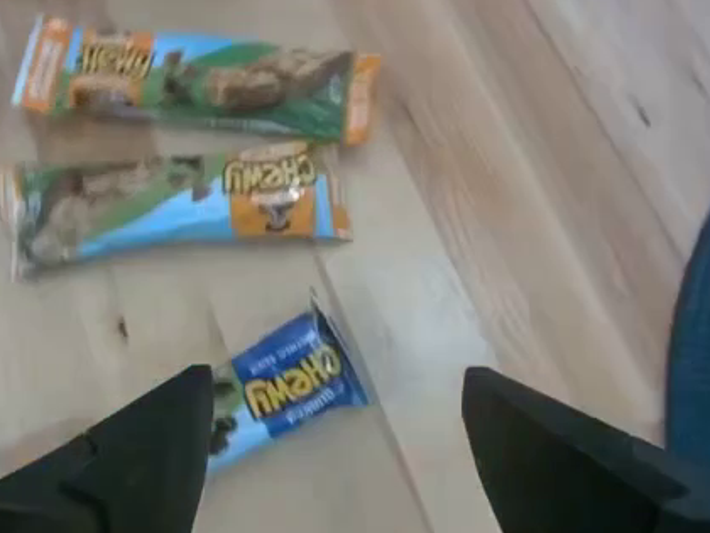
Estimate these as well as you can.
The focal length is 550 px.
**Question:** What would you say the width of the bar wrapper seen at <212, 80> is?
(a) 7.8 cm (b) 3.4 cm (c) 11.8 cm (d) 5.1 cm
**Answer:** (b)

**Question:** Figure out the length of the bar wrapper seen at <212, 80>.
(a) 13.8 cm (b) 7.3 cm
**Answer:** (a)

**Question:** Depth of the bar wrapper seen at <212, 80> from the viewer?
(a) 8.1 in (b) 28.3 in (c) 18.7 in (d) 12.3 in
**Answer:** (a)

